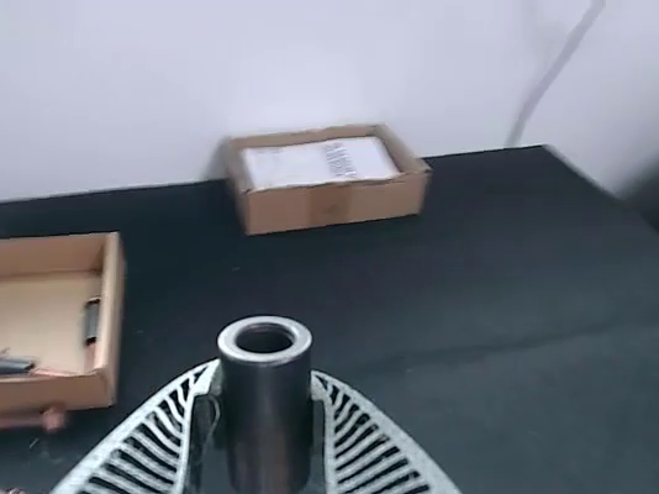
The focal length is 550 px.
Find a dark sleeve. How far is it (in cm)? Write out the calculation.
Position in the image: (263, 425)
Edges: (221, 410), (311, 408)
Size in pixels = √((311 - 221)² + (410 - 408)²) = 90 px
Real size ≈ 2.0 cm
Depth = focal length × real size / size in pixels = 550 × 2.0 / 90 = 12.2 cm
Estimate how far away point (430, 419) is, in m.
0.386
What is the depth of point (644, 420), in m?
0.390
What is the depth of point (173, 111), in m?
0.569
